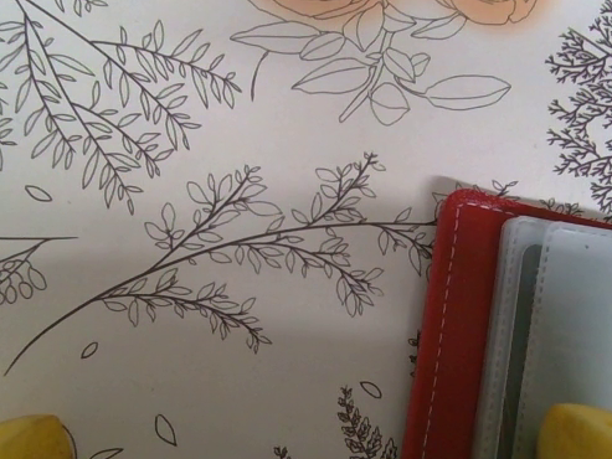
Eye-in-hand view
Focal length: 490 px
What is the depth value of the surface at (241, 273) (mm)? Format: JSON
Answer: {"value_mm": 101}
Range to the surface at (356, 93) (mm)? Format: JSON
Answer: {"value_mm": 110}
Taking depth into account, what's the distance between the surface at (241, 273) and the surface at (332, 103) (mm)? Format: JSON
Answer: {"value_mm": 43}
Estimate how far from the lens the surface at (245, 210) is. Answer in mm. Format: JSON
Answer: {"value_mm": 103}
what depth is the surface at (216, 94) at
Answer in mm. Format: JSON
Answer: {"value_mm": 106}
